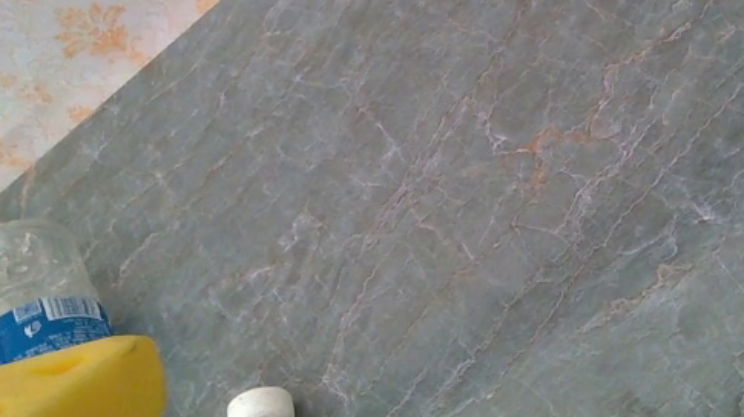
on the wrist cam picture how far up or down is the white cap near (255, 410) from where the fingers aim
Down 153 mm
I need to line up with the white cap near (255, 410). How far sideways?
Left 91 mm
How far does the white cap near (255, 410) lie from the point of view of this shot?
266 mm
